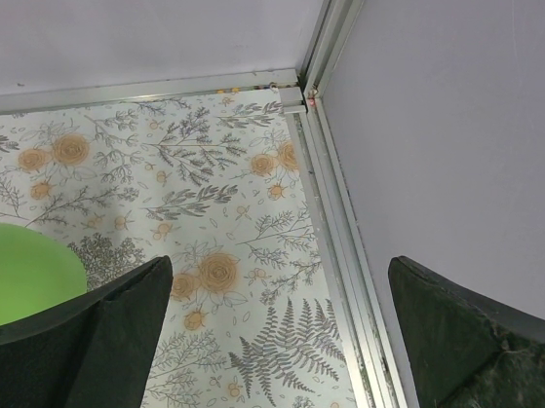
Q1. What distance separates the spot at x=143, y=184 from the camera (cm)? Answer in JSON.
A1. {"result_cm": 44.2}

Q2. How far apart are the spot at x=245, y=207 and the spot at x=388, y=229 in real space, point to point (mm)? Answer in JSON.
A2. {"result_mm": 167}

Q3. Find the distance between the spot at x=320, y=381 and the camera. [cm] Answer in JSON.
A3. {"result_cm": 39.7}

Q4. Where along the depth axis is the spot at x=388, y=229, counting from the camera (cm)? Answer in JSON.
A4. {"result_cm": 43.3}

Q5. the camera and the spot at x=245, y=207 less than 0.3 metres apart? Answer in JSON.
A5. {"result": false}

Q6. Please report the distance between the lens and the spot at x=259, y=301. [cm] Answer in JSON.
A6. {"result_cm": 41.6}

